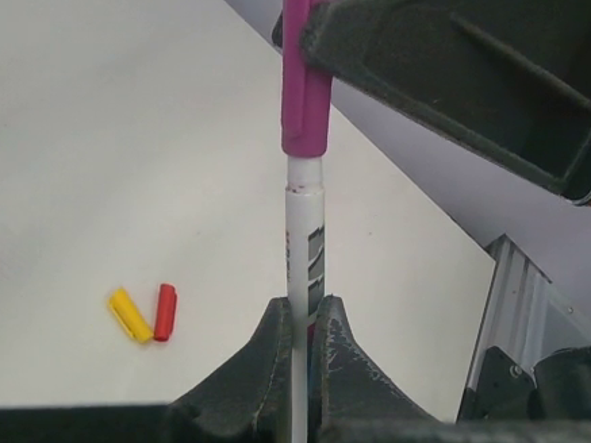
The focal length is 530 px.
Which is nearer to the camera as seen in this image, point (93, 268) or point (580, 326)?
point (93, 268)

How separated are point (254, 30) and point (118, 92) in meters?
0.276

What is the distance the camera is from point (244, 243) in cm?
47.1

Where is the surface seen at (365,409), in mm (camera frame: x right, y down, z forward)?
(10, 27, 76)

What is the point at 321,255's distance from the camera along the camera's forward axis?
5.34 inches

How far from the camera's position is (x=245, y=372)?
0.304 ft

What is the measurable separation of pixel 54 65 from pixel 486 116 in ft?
1.403

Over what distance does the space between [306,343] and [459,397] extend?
452 millimetres

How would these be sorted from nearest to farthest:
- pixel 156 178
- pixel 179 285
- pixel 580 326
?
1. pixel 179 285
2. pixel 156 178
3. pixel 580 326

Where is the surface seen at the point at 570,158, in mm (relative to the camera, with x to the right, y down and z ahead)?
(72, -17, 133)

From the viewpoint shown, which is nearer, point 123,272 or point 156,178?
point 123,272

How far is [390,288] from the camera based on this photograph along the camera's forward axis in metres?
0.543

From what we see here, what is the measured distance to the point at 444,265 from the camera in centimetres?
61.4

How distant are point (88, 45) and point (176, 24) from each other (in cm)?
11.5

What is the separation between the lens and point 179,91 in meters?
0.524

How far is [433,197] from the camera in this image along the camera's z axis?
28.47 inches

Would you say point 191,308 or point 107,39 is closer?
point 191,308

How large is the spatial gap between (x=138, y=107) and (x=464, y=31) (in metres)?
0.414

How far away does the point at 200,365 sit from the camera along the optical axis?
0.390 meters

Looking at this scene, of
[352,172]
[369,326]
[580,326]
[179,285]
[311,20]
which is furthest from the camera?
[580,326]

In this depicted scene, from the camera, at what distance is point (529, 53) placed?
126mm

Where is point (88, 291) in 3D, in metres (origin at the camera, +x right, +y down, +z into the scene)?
(-0.142, 0.048, 0.375)

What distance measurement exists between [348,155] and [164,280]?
0.964ft
